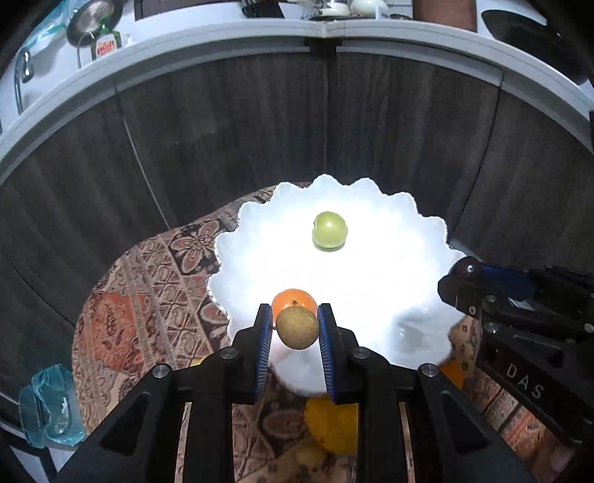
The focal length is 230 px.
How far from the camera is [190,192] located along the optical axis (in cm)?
42.9

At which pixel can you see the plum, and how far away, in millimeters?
[466, 268], 117 millimeters

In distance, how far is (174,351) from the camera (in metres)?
0.22

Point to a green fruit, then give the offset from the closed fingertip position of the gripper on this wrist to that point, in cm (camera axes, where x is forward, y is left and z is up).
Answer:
(329, 230), offset (15.4, -4.5, 6.2)

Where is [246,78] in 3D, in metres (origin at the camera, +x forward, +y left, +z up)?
(0.340, 0.093, 0.335)

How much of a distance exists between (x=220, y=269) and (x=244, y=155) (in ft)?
1.04

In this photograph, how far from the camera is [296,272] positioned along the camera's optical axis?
0.29 m

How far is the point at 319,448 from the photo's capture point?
14.7 cm

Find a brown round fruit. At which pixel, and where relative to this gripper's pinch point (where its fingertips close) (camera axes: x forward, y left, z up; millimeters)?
[298, 328], offset (-22, -2, -3)

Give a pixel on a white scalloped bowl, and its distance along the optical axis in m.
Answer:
(390, 297), 0.256 m

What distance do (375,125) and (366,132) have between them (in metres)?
0.03

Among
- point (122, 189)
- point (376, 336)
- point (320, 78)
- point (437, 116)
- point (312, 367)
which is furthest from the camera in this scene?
point (320, 78)

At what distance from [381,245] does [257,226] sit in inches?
6.83

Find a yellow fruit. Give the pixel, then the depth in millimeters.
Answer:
(332, 427), 146 millimeters

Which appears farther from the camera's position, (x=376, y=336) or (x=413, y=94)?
(x=413, y=94)

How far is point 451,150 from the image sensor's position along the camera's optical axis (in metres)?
0.30

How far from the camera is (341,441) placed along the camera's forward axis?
13.8cm

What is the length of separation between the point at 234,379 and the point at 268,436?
0.543 feet

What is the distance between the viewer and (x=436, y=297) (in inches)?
8.75

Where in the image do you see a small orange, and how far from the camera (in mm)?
[293,297], 219 mm

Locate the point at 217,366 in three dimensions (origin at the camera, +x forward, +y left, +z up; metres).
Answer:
(0.066, 0.026, -0.038)

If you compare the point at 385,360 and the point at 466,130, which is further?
the point at 466,130

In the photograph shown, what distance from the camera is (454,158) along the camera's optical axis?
0.983 ft
